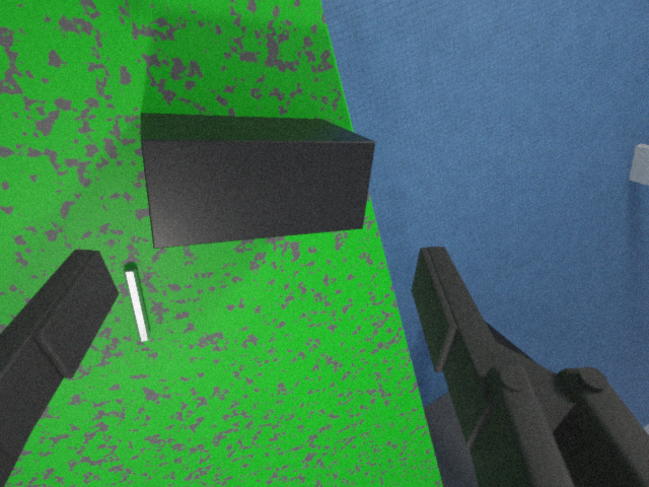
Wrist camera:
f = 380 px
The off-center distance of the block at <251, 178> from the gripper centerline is 0.5 inches left.
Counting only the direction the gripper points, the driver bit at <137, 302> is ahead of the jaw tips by 3.1 inches.
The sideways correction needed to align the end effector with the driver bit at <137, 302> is 3.7 inches left.
